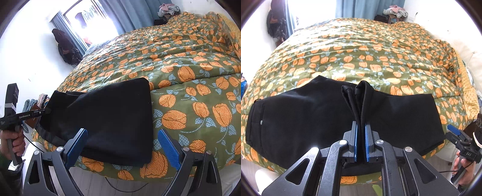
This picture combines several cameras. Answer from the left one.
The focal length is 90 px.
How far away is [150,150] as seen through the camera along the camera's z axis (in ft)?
0.398

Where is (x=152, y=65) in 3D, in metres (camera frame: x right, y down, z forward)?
(0.106, -0.133, 0.293)

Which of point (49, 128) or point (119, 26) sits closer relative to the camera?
point (49, 128)

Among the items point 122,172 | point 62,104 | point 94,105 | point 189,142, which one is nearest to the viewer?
point 189,142

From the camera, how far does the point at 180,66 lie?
20.2cm

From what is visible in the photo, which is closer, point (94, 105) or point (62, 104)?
point (94, 105)

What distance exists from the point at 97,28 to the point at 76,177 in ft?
11.609

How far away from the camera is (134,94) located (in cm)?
19.1

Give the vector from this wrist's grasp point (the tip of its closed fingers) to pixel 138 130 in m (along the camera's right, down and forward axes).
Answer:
(0.026, 0.007, 0.019)

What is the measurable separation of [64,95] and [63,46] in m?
2.608

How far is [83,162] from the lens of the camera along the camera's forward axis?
0.536ft

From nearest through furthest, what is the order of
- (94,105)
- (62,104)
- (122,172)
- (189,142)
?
(189,142)
(122,172)
(94,105)
(62,104)

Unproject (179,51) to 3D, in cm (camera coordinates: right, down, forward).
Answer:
(23.4, -21.3, 27.9)

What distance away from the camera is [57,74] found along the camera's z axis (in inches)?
76.50

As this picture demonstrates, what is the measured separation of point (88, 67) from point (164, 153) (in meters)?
0.623

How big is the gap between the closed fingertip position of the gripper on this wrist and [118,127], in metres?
0.035

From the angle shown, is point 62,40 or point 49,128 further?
point 62,40

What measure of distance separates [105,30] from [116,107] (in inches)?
118.84

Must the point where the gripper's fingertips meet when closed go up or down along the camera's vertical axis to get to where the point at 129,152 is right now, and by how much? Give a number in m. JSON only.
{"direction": "down", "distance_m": 0.036}

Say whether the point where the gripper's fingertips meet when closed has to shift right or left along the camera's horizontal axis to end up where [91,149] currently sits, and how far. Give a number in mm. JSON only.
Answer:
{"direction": "left", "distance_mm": 54}

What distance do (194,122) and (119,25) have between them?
254.1cm

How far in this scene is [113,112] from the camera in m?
0.185

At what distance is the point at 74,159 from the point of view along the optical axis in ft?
0.226

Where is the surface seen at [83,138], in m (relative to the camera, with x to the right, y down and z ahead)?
(-0.045, 0.041, 0.098)

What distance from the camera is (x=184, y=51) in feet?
0.876

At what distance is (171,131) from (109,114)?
12.1 centimetres

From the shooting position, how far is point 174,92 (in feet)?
0.585
